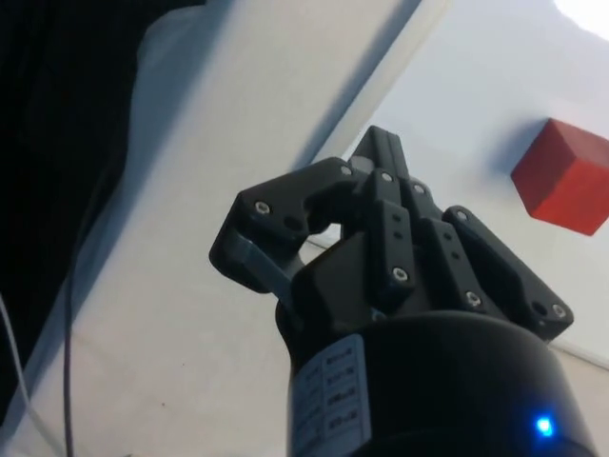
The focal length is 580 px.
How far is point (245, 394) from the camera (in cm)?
59.7
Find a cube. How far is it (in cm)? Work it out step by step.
Location: (566, 177)
Edge pixels: (550, 223), (581, 129)
Size in the image = √((581 - 550)² + (223 - 129)²) = 99 px
Real size ≈ 6.5 cm
Depth = focal length × real size / size in the image = 580 × 6.5 / 99 = 38.1 cm
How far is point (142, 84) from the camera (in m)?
0.414
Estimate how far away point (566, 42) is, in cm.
35.3
